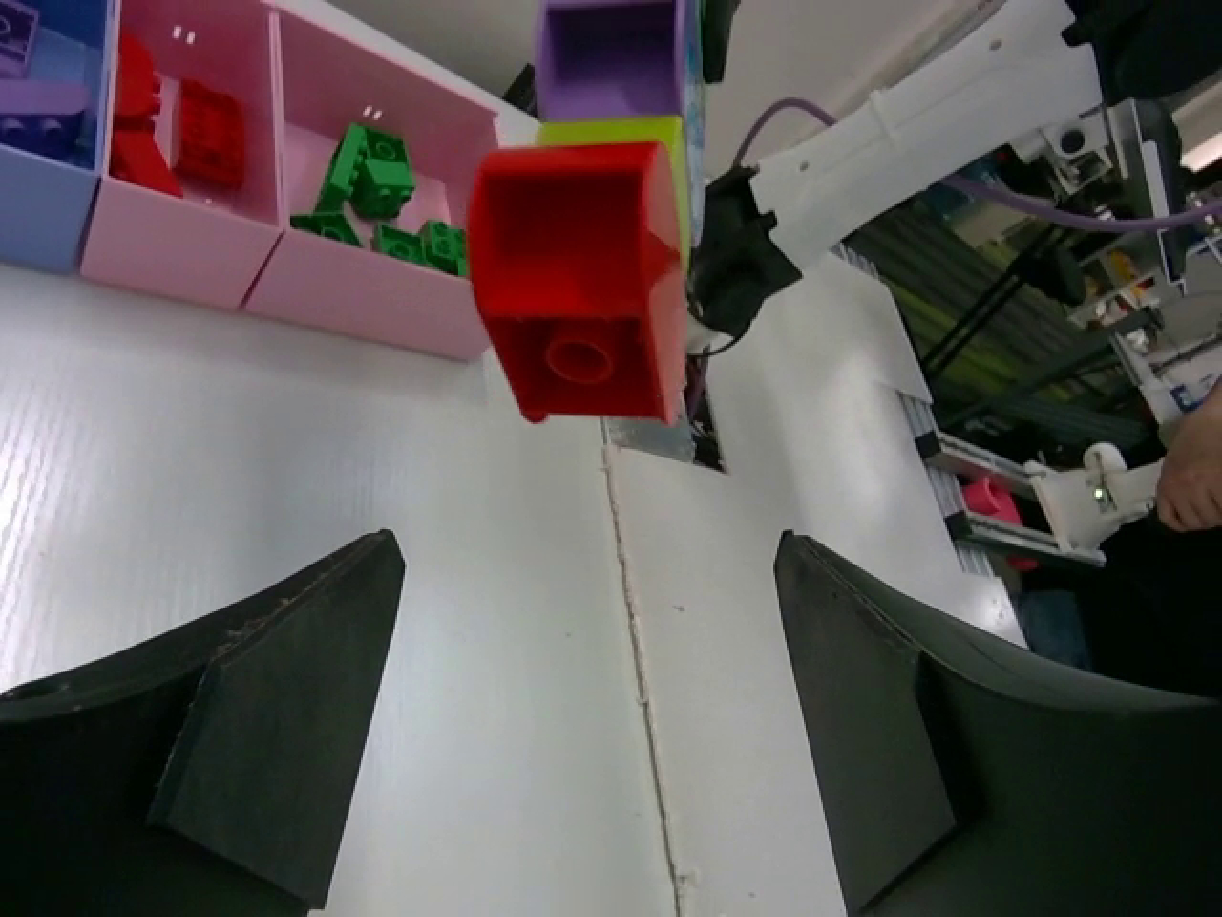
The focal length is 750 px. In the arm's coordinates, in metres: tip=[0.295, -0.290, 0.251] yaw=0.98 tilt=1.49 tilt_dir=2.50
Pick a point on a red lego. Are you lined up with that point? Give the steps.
Red lego: pixel (569, 224)
Going straight down, the gripper lands at: (259, 776)
Error right in the picture ≈ -0.031 m, after correcting for the viewing angle (in raw pixels, the point is right of the landing spot)
Error up in the picture ≈ 0.038 m
Picture right, in the arm's axes = (cos(yaw), sin(yaw)) = (cos(0.98), sin(0.98)) = (0.557, 0.830)
Picture up, in the arm's axes = (-sin(yaw), cos(yaw)) = (-0.830, 0.557)
Move = error right × picture right + error up × picture up = -0.031 × (0.557, 0.830) + 0.038 × (-0.830, 0.557) = (-0.049, -0.005) m
Goal = tip + move = (0.295, -0.290) + (-0.049, -0.005) = (0.246, -0.295) m
Distance to move = √((-0.049)² + (-0.005)²) = 0.049 m
Lined up (within 0.02 m)? 0.049 ≥ 0.02, so no
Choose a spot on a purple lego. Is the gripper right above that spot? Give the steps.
Purple lego: pixel (41, 113)
Going straight down, the gripper lands at: (259, 776)
Error right in the picture ≈ -0.177 m
Error up in the picture ≈ 0.260 m
Picture right, in the arm's axes = (cos(yaw), sin(yaw)) = (cos(0.98), sin(0.98)) = (0.557, 0.830)
Picture up, in the arm's axes = (-sin(yaw), cos(yaw)) = (-0.830, 0.557)
Move = error right × picture right + error up × picture up = -0.177 × (0.557, 0.830) + 0.260 × (-0.830, 0.557) = (-0.314, -0.002) m
Goal = tip + move = (0.295, -0.290) + (-0.314, -0.002) = (-0.019, -0.292) m
Distance to move = √((-0.314)² + (-0.002)²) = 0.314 m
Lined up (within 0.02 m)? 0.314 ≥ 0.02, so no
